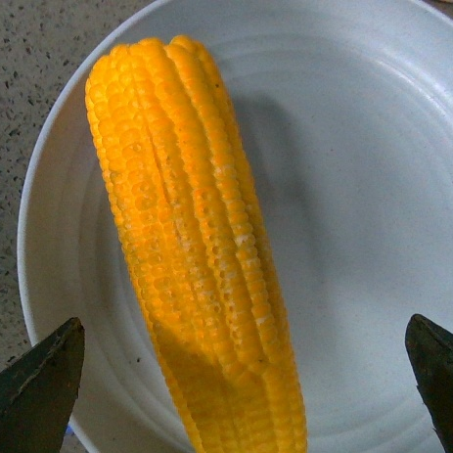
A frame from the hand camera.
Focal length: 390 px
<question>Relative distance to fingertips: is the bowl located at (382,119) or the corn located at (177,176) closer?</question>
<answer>corn</answer>
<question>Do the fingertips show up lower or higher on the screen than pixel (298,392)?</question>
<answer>higher</answer>
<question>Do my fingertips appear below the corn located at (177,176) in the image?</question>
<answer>yes</answer>
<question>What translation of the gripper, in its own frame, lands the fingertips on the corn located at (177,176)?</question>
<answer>left: 0.7 inches, up: 1.1 inches, forward: 1.4 inches</answer>
